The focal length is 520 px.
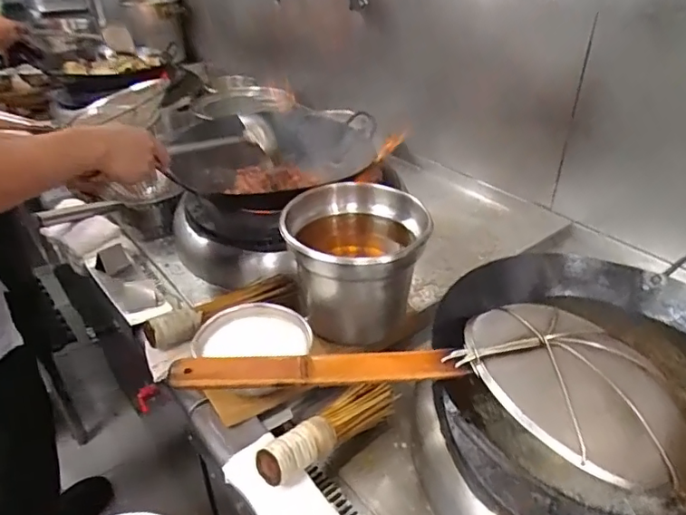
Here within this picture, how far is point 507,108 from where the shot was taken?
1482 mm

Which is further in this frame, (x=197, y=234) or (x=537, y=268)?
(x=197, y=234)

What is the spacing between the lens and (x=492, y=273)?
29.80 inches

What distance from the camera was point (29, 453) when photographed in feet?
4.50

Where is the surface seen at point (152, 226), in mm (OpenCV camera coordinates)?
(-481, -79, 1341)

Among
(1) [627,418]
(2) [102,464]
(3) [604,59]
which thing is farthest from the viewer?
(2) [102,464]

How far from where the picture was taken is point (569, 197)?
3.989 feet

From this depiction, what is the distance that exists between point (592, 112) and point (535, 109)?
0.35 meters

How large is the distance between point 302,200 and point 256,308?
0.638 ft

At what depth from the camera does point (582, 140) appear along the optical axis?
3.708ft

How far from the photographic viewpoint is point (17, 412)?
129.8cm

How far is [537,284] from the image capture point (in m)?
0.80

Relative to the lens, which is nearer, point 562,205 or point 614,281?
point 614,281

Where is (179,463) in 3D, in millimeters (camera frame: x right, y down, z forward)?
(-494, 625, 1604)

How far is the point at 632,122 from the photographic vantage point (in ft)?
3.57

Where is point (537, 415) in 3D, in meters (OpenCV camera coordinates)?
(0.209, 0.169, 0.556)

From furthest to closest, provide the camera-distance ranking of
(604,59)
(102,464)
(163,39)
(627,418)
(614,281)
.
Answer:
1. (163,39)
2. (102,464)
3. (604,59)
4. (614,281)
5. (627,418)

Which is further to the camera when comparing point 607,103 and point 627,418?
point 607,103

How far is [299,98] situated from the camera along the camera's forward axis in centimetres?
169.4

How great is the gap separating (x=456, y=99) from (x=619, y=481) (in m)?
1.26

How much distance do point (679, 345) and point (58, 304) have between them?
7.164 ft

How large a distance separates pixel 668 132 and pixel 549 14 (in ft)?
1.38

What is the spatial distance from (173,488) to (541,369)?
1357 mm
